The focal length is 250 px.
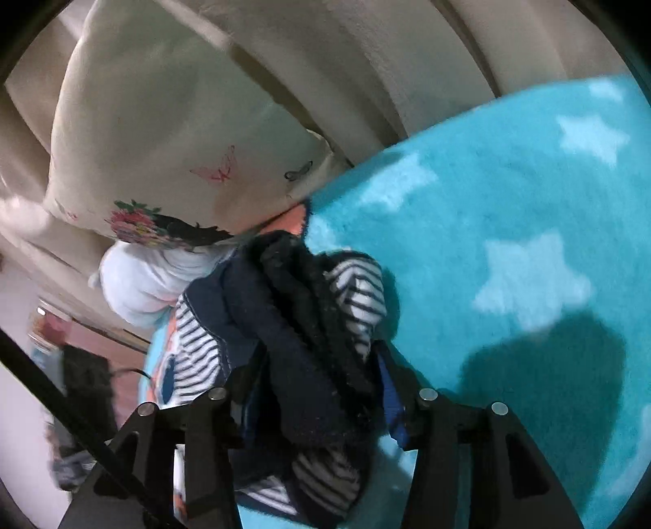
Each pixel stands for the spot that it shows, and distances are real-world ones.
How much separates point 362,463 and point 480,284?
96 mm

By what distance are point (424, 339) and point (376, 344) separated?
2.2 cm

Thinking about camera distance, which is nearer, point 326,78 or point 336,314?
point 336,314

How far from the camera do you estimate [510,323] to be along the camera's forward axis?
80mm

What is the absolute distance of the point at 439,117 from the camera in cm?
16.8

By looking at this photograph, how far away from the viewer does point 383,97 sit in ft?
0.565

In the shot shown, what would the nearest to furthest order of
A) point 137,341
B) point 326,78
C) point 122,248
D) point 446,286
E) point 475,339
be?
point 475,339 < point 446,286 < point 326,78 < point 122,248 < point 137,341

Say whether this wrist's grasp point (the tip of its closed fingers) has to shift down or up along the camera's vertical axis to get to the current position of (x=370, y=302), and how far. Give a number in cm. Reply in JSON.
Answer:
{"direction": "up", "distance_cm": 2.5}

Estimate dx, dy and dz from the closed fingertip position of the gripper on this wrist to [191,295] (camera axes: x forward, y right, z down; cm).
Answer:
(1.3, -8.4, -2.5)

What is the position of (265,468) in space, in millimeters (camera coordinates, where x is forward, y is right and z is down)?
(85, -26, 84)

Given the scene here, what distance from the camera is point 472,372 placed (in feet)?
0.272

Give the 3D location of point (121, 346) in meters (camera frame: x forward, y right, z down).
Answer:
(1.278, -1.414, 0.489)

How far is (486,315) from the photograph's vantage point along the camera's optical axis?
0.293 feet

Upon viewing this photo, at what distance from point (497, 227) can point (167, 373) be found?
1.513 ft

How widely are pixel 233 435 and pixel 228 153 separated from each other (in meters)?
0.191

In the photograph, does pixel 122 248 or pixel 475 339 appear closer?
pixel 475 339

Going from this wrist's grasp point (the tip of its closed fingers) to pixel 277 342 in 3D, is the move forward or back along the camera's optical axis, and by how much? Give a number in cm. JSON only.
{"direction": "back", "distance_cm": 2.4}

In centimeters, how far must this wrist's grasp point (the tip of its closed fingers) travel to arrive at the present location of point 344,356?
3.0

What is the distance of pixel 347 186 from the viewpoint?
0.200 metres

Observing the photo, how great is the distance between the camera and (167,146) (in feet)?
0.476

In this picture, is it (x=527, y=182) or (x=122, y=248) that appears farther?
(x=122, y=248)

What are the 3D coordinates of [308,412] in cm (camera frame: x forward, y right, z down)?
(8.9, -0.6, 5.3)

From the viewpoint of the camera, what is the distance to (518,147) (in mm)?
102

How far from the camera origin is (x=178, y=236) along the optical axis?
0.812 ft

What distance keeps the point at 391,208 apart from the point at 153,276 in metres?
0.385

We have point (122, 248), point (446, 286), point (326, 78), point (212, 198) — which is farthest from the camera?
point (122, 248)
